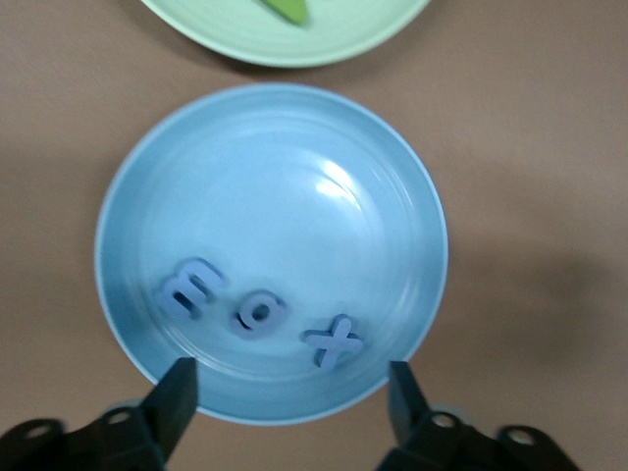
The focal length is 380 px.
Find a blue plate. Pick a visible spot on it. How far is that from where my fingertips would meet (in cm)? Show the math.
Where the fingertips would meet: pixel (293, 383), depth ≈ 16.4 cm
Blue plate: pixel (278, 188), depth ≈ 22.6 cm
Ahead = object depth − fingertip depth = 22.6 − 16.4 = 6.2 cm
Right of the fingertips ≈ -1.3 cm
Down from the fingertips ≈ -9.2 cm
Distance = √(ahead² + right² + down²) = √(6.2² + (-1.3)² + (-9.2)²) = 11.2 cm
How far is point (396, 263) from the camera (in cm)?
24.2
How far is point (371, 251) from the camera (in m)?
0.241
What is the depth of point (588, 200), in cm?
26.6
